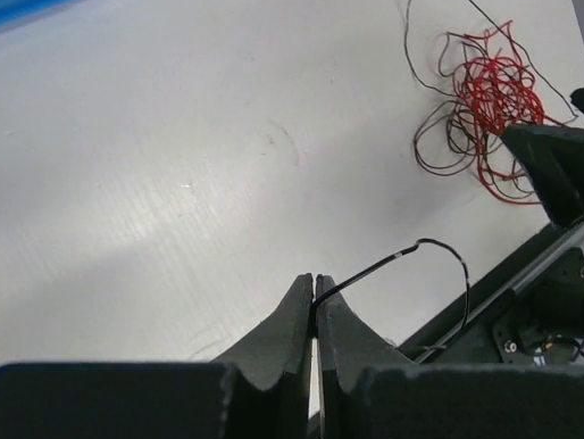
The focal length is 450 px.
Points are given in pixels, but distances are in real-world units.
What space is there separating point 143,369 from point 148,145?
0.326 metres

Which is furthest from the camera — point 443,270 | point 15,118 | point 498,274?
point 498,274

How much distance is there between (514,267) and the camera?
519 mm

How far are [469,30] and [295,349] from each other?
0.516 meters

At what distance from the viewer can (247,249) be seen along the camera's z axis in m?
0.370

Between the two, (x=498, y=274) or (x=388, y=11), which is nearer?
(x=388, y=11)

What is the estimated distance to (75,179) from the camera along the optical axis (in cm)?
31.7

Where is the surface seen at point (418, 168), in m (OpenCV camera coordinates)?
(0.131, -0.052, 0.455)

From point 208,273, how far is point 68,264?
98 mm

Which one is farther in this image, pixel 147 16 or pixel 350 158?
pixel 350 158

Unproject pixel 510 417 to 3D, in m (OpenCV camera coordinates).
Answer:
(0.015, 0.014, 0.030)

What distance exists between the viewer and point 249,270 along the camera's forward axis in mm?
370

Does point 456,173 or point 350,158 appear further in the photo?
point 456,173

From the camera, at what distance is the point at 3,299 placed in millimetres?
296

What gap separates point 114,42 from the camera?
331 mm

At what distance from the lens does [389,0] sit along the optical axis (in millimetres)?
445

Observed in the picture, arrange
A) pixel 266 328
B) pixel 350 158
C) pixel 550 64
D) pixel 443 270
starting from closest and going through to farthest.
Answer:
pixel 266 328
pixel 350 158
pixel 443 270
pixel 550 64

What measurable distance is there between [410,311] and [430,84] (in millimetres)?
237

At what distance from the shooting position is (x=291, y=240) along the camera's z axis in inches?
15.28

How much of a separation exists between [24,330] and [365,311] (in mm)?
274

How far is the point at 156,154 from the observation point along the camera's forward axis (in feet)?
1.119

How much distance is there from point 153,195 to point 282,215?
0.348ft

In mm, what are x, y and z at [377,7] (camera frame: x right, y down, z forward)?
(85, -208, 438)
